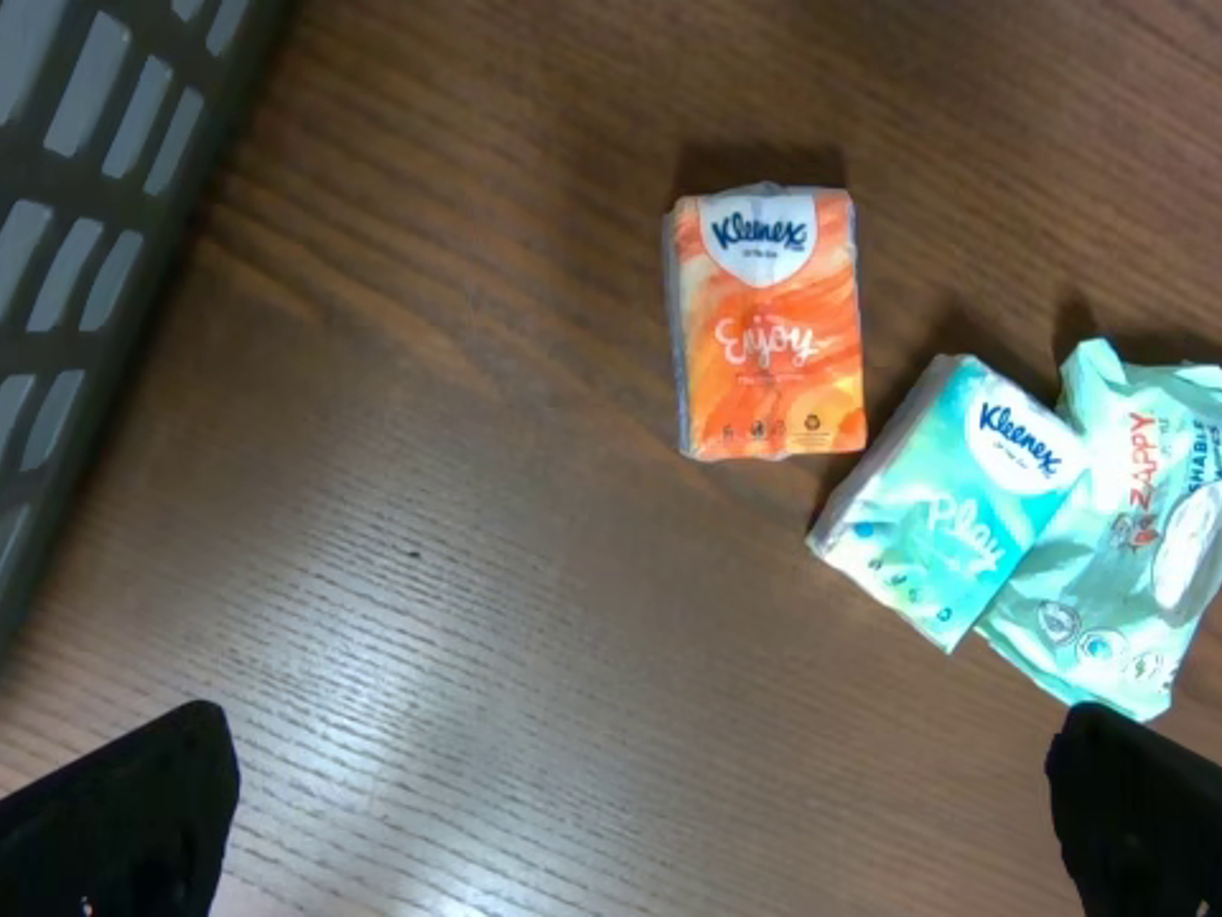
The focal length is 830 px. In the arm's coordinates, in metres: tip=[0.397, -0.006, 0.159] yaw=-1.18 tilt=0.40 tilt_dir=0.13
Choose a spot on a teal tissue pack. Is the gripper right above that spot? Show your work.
Teal tissue pack: at (943, 497)
Spot straight below the gripper: (574, 531)
Error right in the picture ≈ 0.106 m
Error up in the picture ≈ 0.014 m
Picture right, in the arm's axes = (cos(yaw), sin(yaw)) = (cos(-1.18), sin(-1.18)) = (0.381, -0.925)
Picture up, in the arm's axes = (-sin(yaw), cos(yaw)) = (0.925, 0.381)
Move = error right · picture right + error up · picture up = 0.106 · (0.381, -0.925) + 0.014 · (0.925, 0.381) = (0.053, -0.093) m
New position = tip + move = (0.397, -0.006) + (0.053, -0.093) = (0.450, -0.099) m
Distance to move = √(0.053² + (-0.093)²) = 0.107 m
Lined up (within 0.02 m)? 0.107 ≥ 0.02, so no
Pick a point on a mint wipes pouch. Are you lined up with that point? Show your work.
Mint wipes pouch: at (1139, 520)
Spot straight below the gripper: (574, 531)
Error right in the picture ≈ 0.166 m
Error up in the picture ≈ 0.007 m
Picture right, in the arm's axes = (cos(yaw), sin(yaw)) = (cos(-1.18), sin(-1.18)) = (0.381, -0.925)
Picture up, in the arm's axes = (-sin(yaw), cos(yaw)) = (0.925, 0.381)
Move = error right · picture right + error up · picture up = 0.166 · (0.381, -0.925) + 0.007 · (0.925, 0.381) = (0.070, -0.151) m
New position = tip + move = (0.397, -0.006) + (0.070, -0.151) = (0.467, -0.157) m
Distance to move = √(0.070² + (-0.151)²) = 0.166 m
Lined up (within 0.02 m)? 0.166 ≥ 0.02, so no
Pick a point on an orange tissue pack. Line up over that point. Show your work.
Orange tissue pack: at (765, 324)
Spot straight below the gripper: (574, 531)
Error right in the picture ≈ 0.053 m
Error up in the picture ≈ 0.063 m
Picture right, in the arm's axes = (cos(yaw), sin(yaw)) = (cos(-1.18), sin(-1.18)) = (0.381, -0.925)
Picture up, in the arm's axes = (-sin(yaw), cos(yaw)) = (0.925, 0.381)
Move = error right · picture right + error up · picture up = 0.053 · (0.381, -0.925) + 0.063 · (0.925, 0.381) = (0.078, -0.025) m
New position = tip + move = (0.397, -0.006) + (0.078, -0.025) = (0.475, -0.031) m
Distance to move = √(0.078² + (-0.025)²) = 0.082 m
Already lined up (within 0.02 m)? 0.082 ≥ 0.02, so no
